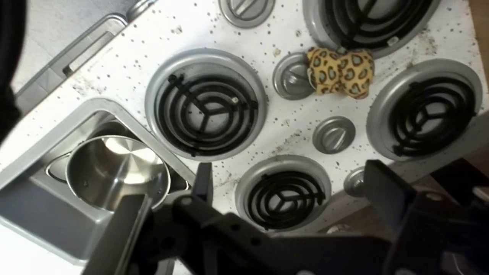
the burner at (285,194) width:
107 millimeters.
